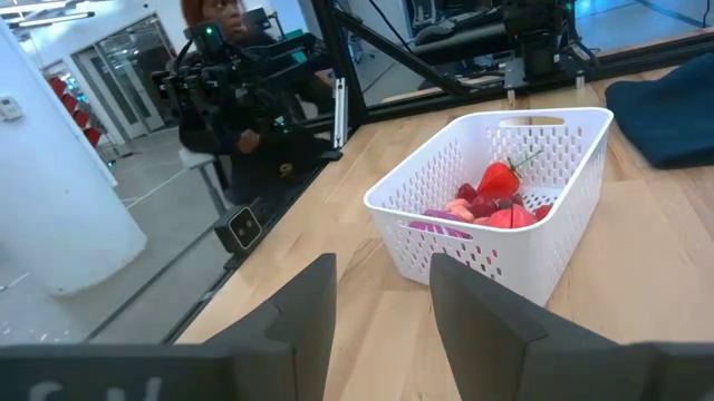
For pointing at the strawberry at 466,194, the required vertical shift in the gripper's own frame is down.
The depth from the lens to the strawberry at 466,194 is 37.0 centimeters.
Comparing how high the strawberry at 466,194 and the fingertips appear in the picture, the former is higher.
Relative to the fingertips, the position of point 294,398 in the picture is lower.
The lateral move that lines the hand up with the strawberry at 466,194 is 10.5 centimeters right.
